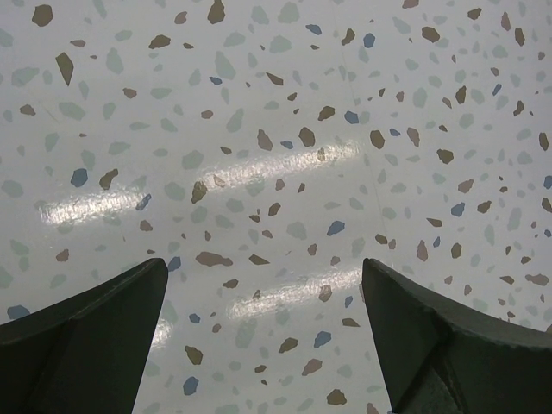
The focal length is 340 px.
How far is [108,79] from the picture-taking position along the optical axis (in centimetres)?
27.8

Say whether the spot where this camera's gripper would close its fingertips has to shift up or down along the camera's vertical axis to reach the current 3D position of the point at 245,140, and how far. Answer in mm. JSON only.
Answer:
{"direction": "up", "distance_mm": 87}

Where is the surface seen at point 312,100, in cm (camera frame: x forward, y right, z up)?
(31.5, 2.9, 10.3)

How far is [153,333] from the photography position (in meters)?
0.132

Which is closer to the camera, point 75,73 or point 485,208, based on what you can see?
point 75,73

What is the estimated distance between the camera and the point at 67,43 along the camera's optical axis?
10.74 inches

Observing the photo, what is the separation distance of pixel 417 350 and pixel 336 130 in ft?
0.837

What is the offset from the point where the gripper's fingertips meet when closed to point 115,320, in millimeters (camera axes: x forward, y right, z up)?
(-48, -42, -9)

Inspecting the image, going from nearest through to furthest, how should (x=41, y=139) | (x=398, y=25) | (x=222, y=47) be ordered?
(x=41, y=139)
(x=222, y=47)
(x=398, y=25)

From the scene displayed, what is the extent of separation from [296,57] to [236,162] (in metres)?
0.115

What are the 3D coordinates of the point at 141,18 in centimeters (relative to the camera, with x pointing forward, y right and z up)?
(28.6, -12.1, 16.4)

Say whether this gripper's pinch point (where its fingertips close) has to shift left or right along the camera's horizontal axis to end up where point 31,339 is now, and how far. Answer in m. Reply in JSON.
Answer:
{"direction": "left", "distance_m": 0.042}

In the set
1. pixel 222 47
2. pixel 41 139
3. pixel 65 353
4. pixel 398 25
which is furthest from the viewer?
pixel 398 25

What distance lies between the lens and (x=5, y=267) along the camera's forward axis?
257 millimetres

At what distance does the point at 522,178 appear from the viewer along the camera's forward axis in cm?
36.2

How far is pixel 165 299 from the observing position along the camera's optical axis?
281mm

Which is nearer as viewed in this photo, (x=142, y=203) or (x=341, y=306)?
(x=142, y=203)

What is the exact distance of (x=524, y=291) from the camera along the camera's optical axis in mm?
356

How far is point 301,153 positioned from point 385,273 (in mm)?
206

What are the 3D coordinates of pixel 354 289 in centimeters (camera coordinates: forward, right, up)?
(31.6, 6.9, -7.5)

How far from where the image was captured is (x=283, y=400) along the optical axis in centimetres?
29.7

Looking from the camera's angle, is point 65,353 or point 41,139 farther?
point 41,139

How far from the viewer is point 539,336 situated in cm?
6.8

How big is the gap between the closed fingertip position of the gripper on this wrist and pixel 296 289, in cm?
16.4

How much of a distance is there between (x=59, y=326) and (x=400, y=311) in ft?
0.300

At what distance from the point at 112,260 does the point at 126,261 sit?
0.035 feet

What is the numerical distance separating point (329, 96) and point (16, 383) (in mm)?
307
